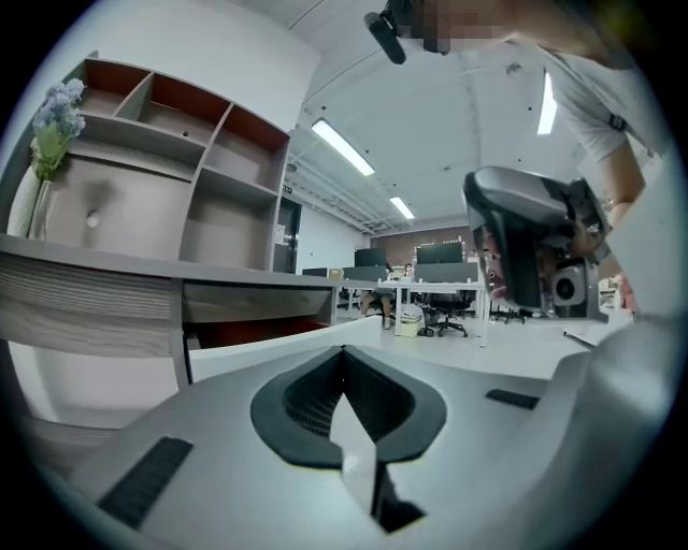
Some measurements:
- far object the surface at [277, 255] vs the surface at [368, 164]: The surface at [277, 255].
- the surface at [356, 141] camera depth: 2.14 m.
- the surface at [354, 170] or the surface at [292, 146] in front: The surface at [292, 146].
